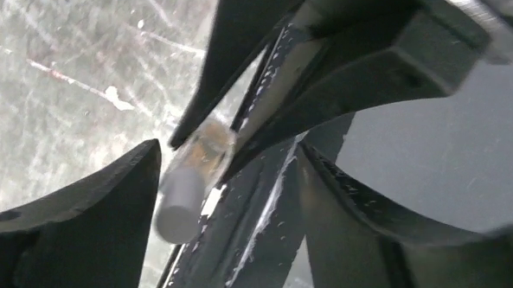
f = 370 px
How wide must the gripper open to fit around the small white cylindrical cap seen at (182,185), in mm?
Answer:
Around 13mm
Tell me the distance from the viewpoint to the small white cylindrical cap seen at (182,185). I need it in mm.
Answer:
Around 134mm
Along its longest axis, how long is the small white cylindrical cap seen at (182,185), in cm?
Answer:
Around 2.8cm
